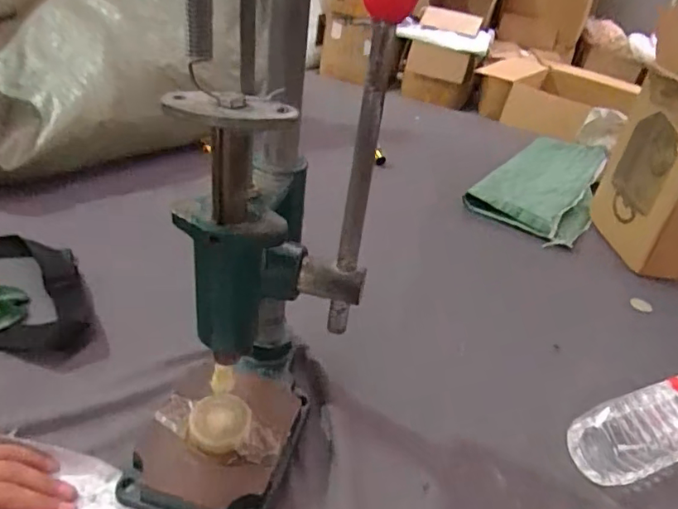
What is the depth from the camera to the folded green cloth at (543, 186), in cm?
95.8
